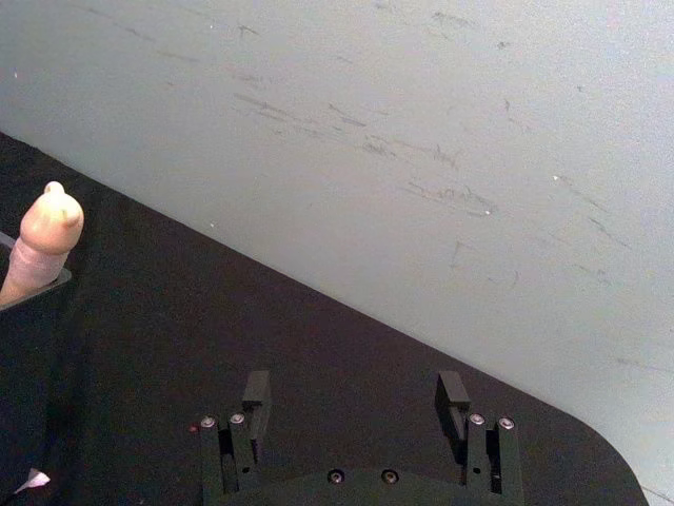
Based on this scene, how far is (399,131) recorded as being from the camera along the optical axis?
377 mm

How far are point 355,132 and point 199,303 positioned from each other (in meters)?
0.212

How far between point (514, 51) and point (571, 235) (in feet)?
0.541

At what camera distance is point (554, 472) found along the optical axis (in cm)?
34.9

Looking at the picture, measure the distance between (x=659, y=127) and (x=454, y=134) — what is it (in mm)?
154

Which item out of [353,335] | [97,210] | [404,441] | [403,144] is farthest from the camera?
[97,210]

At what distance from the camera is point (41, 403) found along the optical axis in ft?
0.606

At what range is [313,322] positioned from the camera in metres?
0.402

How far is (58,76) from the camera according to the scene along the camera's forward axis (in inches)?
18.20

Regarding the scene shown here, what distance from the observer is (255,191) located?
17.36 inches

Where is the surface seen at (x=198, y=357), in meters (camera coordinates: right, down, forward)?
(-0.105, 0.080, 0.318)

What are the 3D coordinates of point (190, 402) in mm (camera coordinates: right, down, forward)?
(-100, 103, 287)

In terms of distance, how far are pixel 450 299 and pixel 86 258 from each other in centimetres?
34.5

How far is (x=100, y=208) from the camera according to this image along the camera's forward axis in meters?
0.438

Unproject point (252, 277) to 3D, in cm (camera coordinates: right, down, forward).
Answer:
(-8.5, 2.5, 42.9)

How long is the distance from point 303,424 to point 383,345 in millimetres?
132

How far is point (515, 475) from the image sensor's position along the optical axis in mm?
118

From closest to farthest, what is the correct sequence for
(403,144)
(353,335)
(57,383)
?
(57,383) < (403,144) < (353,335)

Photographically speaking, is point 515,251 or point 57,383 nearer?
point 57,383

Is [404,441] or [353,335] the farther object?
[353,335]

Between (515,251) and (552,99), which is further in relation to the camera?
(515,251)

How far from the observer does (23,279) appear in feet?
0.481

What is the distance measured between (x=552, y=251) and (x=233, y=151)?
0.327 m
